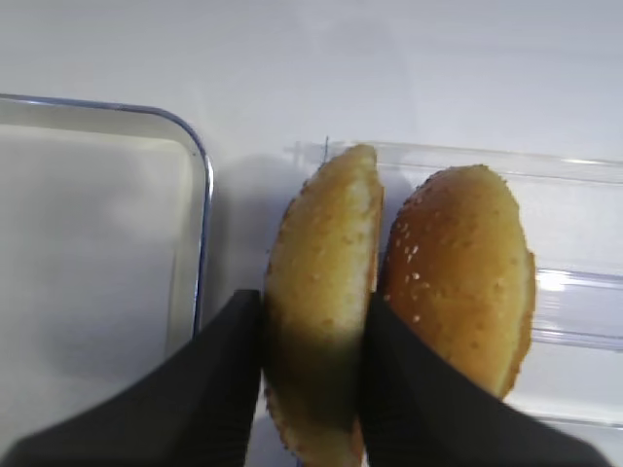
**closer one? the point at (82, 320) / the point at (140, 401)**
The point at (140, 401).

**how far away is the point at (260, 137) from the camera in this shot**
0.230 metres.

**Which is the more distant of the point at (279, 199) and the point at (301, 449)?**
The point at (279, 199).

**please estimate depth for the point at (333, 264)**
0.109 metres.

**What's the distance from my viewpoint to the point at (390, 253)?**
0.162 metres.

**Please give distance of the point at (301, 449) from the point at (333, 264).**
0.046 metres.

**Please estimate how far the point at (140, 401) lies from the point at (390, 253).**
0.107 metres.

